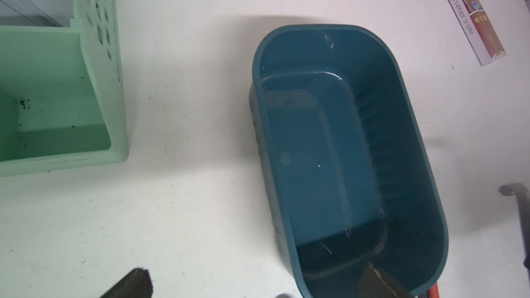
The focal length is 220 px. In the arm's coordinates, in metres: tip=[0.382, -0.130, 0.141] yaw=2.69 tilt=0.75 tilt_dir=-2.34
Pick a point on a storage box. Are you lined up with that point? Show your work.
Storage box: at (400, 147)
Spot straight below the gripper: (219, 237)
Offset right in the image ≈ 0.193 m
Offset up in the image ≈ 0.087 m
Image right, in the arm's axes = (cos(yaw), sin(yaw)) = (cos(2.69), sin(2.69)) = (-0.900, 0.436)
Image up, in the arm's axes = (-sin(yaw), cos(yaw)) = (-0.436, -0.900)
Move = offset right × image right + offset up × image up = 0.193 × (-0.900, 0.436) + 0.087 × (-0.436, -0.900) = (-0.212, 0.006) m
Goal = tip + move = (0.382, -0.130) + (-0.212, 0.006) = (0.170, -0.124) m
Distance to move = √((-0.212)² + 0.006²) = 0.212 m
Lined up (within 0.02 m)? 0.212 ≥ 0.02, so no
